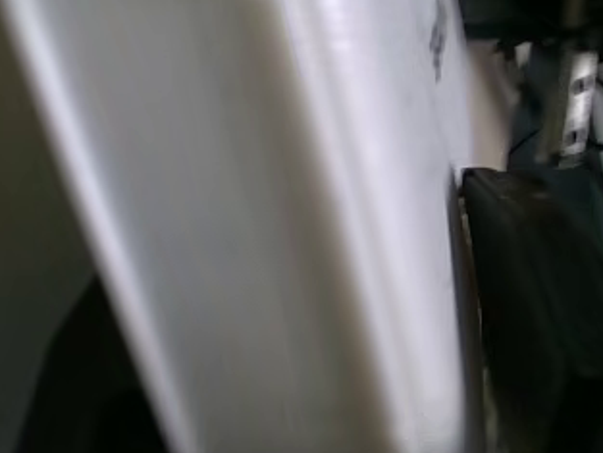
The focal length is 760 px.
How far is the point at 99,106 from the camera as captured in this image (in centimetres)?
6.6

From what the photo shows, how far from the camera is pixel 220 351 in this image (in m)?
0.08

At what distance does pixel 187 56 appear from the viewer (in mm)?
64

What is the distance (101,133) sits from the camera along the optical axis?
0.219 ft

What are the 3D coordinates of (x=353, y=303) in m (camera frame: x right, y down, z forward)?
(0.005, 0.007, 0.072)

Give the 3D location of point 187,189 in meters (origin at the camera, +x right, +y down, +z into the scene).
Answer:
(-0.010, -0.003, 0.069)

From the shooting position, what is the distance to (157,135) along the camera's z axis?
6.7cm

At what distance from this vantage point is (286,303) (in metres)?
0.07

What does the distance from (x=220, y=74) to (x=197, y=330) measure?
2.6 centimetres

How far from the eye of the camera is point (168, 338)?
7.5 centimetres

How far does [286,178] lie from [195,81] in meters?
0.01

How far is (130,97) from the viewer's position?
0.216 ft

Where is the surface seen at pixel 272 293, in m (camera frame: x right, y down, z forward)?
(-0.003, 0.006, 0.073)

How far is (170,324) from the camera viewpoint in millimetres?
75
